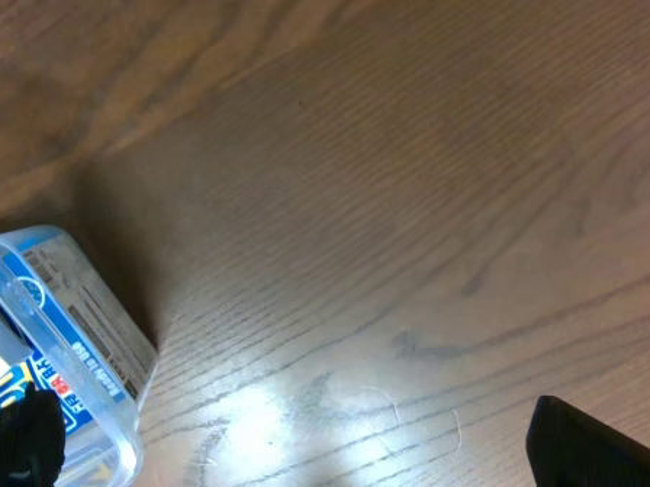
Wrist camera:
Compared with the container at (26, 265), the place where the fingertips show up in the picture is lower.
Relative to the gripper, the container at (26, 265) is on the left.
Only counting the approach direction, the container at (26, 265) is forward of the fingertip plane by 10.9 cm.
